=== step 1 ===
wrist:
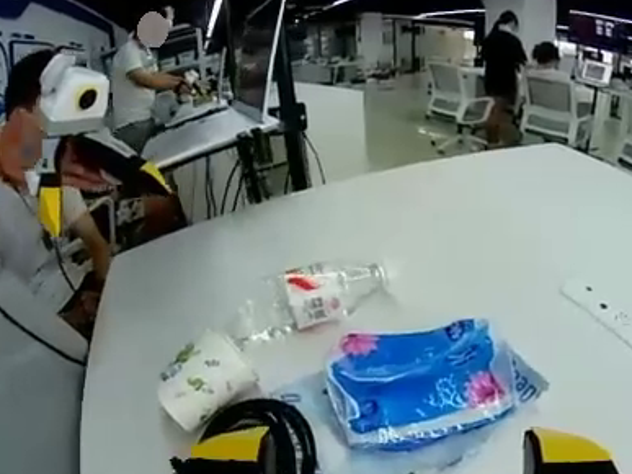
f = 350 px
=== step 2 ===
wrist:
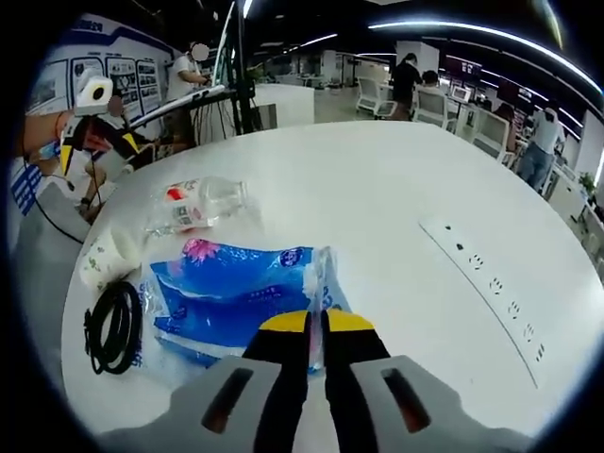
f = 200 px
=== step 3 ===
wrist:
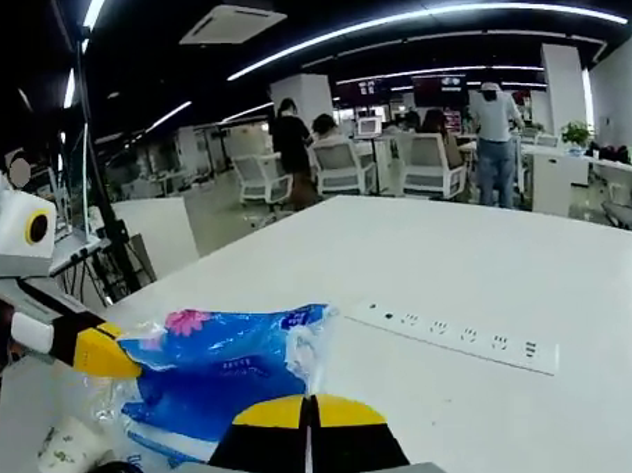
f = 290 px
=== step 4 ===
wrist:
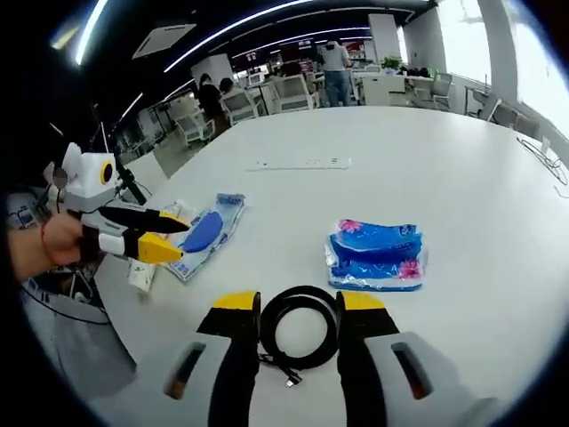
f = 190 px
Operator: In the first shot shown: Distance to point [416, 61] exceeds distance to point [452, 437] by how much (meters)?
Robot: 4.91 m
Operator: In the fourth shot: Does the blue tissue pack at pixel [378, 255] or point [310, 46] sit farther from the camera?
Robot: point [310, 46]
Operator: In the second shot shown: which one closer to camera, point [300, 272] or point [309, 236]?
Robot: point [300, 272]
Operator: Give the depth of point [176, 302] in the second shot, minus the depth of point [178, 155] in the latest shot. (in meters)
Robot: -3.55 m
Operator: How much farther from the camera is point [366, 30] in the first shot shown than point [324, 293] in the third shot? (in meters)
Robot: 4.54 m
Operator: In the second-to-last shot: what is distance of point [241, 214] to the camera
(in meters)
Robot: 4.11 m
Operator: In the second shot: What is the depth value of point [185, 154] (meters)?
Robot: 0.43 m
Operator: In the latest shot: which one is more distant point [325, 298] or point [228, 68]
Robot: point [228, 68]
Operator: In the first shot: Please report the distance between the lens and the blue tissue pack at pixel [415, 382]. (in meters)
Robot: 0.23 m
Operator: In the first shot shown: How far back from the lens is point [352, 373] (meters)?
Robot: 0.24 m
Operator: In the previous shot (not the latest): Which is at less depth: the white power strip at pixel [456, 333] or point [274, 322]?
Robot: point [274, 322]
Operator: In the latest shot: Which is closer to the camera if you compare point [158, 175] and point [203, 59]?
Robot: point [158, 175]
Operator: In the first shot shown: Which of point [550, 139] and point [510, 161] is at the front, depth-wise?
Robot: point [510, 161]
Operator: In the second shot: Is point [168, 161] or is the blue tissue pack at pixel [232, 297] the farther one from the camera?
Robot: point [168, 161]
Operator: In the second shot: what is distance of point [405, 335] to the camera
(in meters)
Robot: 0.13 m
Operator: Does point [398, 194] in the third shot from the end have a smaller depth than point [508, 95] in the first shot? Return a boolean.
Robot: true
